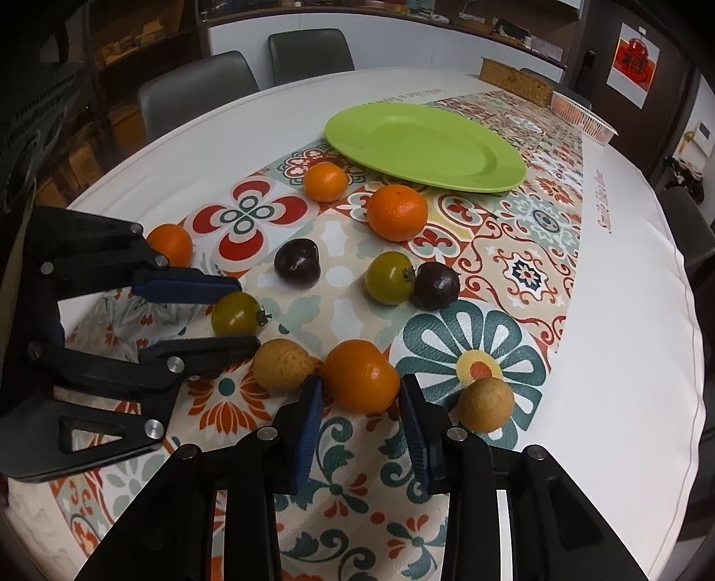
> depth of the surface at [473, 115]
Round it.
It's roughly 36cm from the lens.
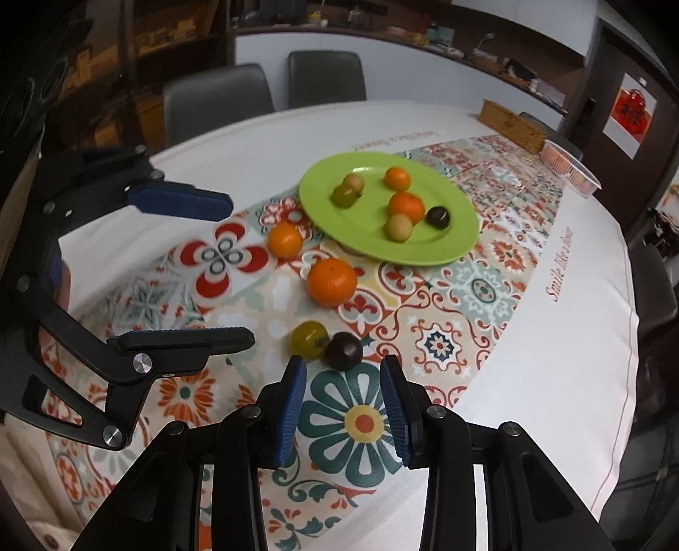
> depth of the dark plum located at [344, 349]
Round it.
It's roughly 18cm from the lens.
